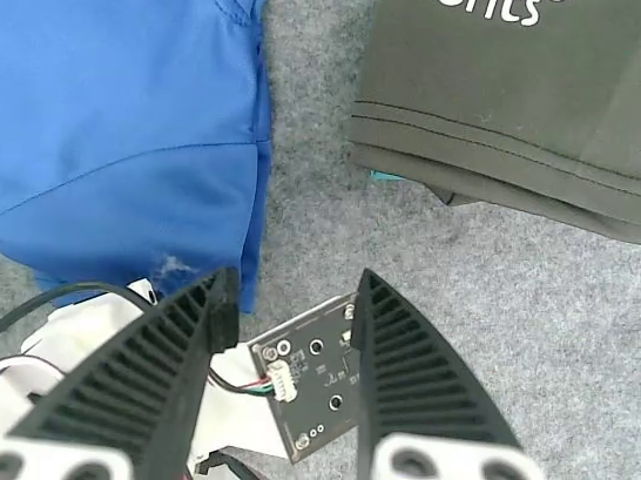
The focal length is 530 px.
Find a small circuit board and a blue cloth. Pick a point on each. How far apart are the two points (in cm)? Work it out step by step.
Small circuit board: at (308, 357), depth ≈ 15.4 cm
Blue cloth: at (81, 101), depth ≈ 24.9 cm
Gap in the image plane ≈ 13.6 cm
Depth gap = 24.9 - 15.4 = 9.5 cm
Distance = sqrt(gap in the image plane^2 + depth gap^2) = sqrt(13.6^2 + 9.5^2) = 16.6 cm
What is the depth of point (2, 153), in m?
0.25
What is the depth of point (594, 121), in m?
0.21
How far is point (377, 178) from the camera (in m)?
0.28
